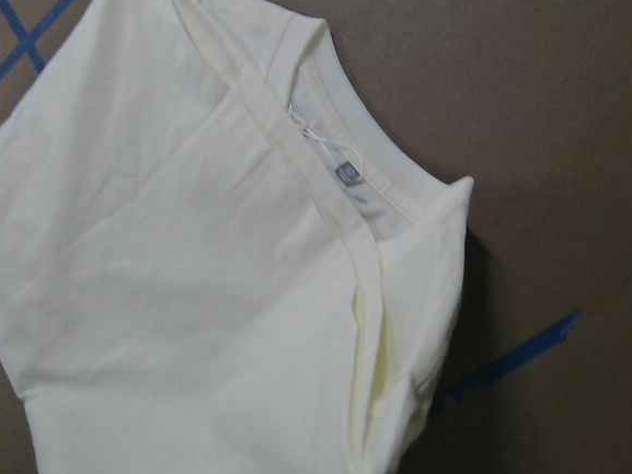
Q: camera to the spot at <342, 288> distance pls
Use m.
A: 0.311 meters
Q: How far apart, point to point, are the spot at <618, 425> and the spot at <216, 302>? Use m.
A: 0.252 meters
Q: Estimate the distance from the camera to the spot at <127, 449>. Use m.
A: 0.364 meters
